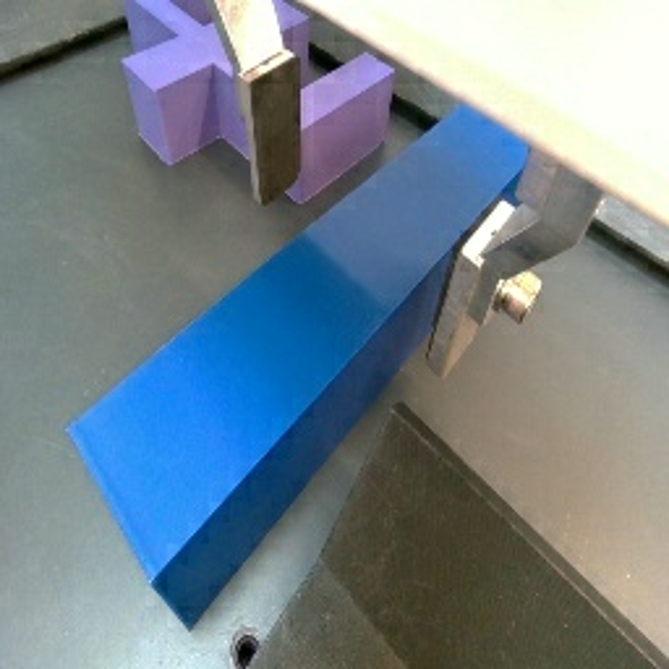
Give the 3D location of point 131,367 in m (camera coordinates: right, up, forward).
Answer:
(-0.071, -0.008, 0.149)

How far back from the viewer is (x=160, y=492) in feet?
0.29

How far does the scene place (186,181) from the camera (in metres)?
0.20

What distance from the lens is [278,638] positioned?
0.10m

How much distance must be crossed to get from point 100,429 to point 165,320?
2.70 inches

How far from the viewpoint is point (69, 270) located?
17.0 centimetres

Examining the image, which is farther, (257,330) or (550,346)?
(550,346)

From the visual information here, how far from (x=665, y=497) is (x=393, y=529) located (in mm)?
102

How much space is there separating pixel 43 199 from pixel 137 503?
6.18 inches

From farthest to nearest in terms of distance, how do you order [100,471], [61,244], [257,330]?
1. [61,244]
2. [257,330]
3. [100,471]

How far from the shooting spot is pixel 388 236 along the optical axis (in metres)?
0.14

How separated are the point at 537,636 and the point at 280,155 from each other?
0.15m

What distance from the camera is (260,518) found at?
0.11 meters

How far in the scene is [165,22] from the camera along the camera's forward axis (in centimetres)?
22.1

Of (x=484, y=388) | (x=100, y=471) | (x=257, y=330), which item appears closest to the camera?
(x=100, y=471)

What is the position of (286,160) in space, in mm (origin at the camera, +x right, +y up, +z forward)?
(-17, 57, 174)

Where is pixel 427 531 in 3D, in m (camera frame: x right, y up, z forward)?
(0.024, -0.035, 0.099)

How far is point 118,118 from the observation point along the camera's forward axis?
227 mm

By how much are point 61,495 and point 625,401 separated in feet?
0.65

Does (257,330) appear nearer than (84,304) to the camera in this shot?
Yes

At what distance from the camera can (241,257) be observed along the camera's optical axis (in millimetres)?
179
